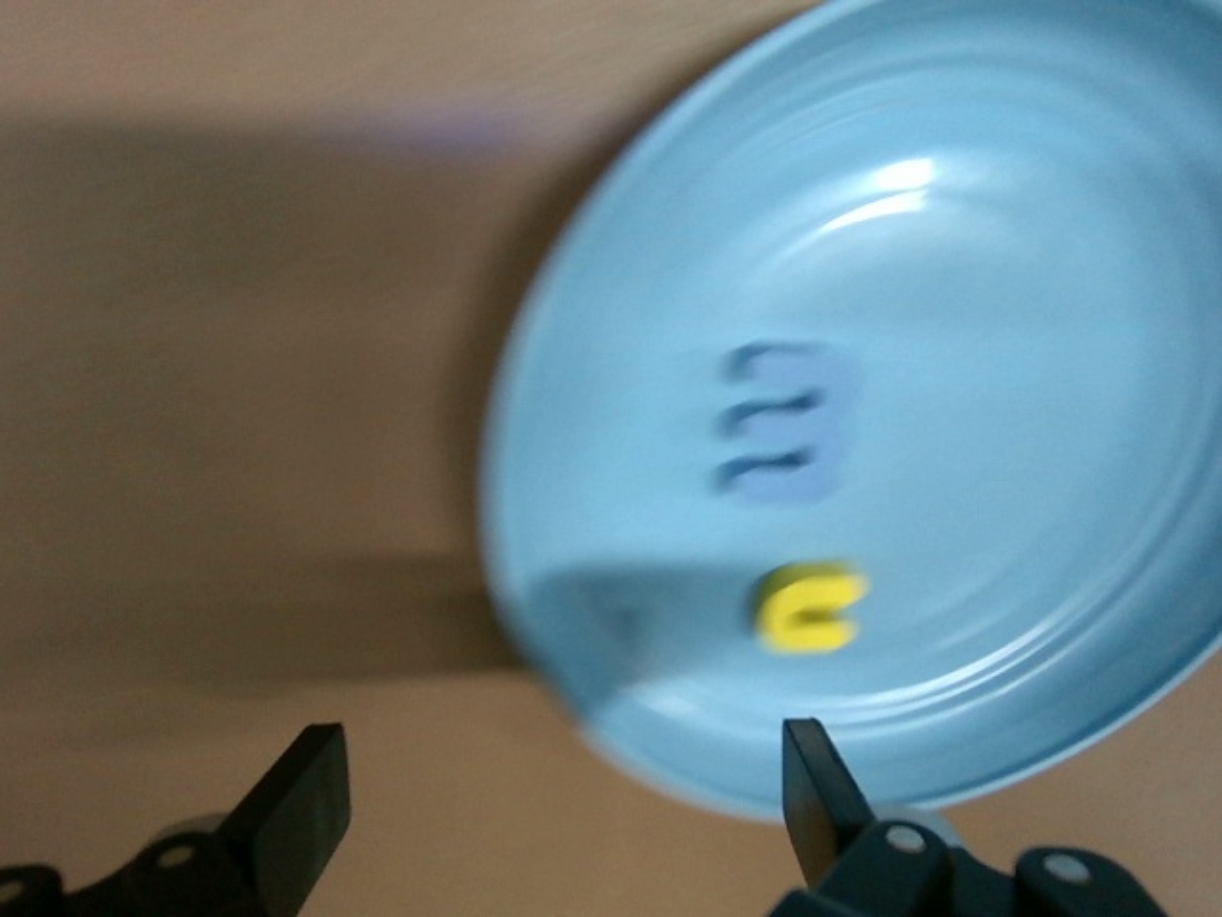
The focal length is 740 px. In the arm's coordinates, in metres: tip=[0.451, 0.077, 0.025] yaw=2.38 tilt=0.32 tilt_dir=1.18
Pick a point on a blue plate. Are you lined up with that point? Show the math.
Blue plate: pixel (875, 323)
Where the gripper would land: (564, 704)
Gap right in the image ≈ 0.072 m
Gap up in the image ≈ 0.082 m
Image right, in the arm's axes = (cos(yaw), sin(yaw)) = (cos(2.38), sin(2.38)) = (-0.724, 0.690)
Image up, in the arm's axes = (-sin(yaw), cos(yaw)) = (-0.690, -0.724)
Move = gap right * image right + gap up * image up = 0.072 * (-0.724, 0.690) + 0.082 * (-0.690, -0.724) = (-0.109, -0.010) m
Target = tip + move = (0.451, 0.077) + (-0.109, -0.010) = (0.342, 0.067) m
Distance to move = sqrt((-0.109)^2 + (-0.010)^2) = 0.109 m
Lined up (within 0.02 m)? 0.109 >= 0.02, so no
